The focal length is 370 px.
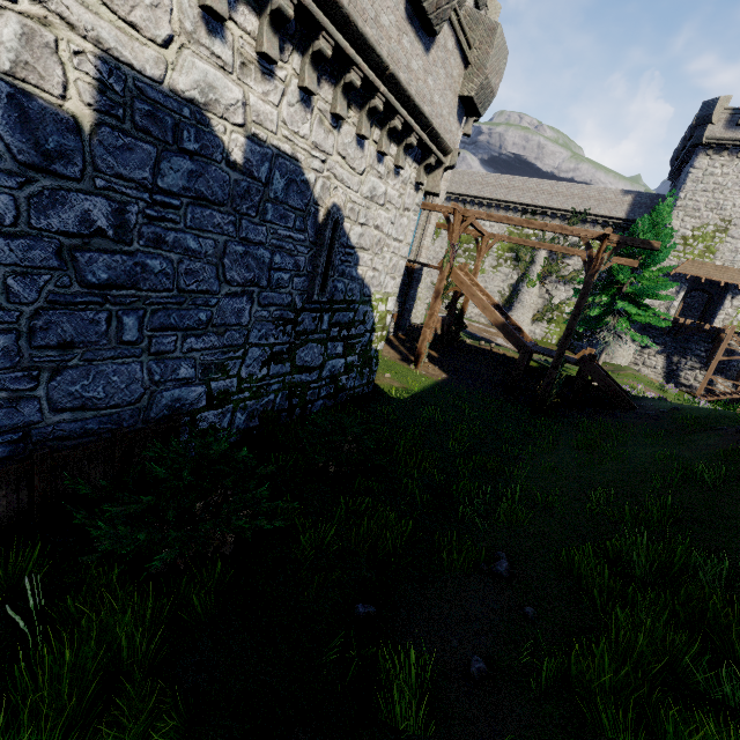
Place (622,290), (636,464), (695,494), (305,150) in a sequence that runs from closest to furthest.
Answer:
1. (305,150)
2. (695,494)
3. (636,464)
4. (622,290)

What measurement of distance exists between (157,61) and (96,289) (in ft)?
9.94

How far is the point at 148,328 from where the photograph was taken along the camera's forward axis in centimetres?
584

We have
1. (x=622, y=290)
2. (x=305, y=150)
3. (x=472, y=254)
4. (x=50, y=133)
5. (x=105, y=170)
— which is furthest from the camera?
(x=472, y=254)

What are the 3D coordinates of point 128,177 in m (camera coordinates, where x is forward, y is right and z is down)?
(4.89, -3.19, -2.55)

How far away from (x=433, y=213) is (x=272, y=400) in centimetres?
1741

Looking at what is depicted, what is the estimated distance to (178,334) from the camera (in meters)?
6.32

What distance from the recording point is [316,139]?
742 centimetres

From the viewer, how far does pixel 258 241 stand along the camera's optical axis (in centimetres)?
707

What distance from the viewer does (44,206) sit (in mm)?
4277

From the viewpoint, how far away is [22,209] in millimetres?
4133

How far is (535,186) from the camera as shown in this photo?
39.6 m

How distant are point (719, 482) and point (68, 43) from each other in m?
13.1

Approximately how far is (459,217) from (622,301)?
11.3 metres

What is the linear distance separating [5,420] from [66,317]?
147 centimetres

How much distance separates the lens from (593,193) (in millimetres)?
37219

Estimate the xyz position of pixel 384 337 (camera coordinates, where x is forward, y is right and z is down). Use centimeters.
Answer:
(1343, 52, -120)

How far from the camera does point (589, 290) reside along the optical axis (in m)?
15.1

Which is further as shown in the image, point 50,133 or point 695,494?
point 695,494

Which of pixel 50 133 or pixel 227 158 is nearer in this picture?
pixel 50 133

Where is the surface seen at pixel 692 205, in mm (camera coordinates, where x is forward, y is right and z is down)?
(31922, 27782, -14215)

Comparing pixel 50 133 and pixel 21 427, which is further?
pixel 21 427

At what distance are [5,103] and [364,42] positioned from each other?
233 inches
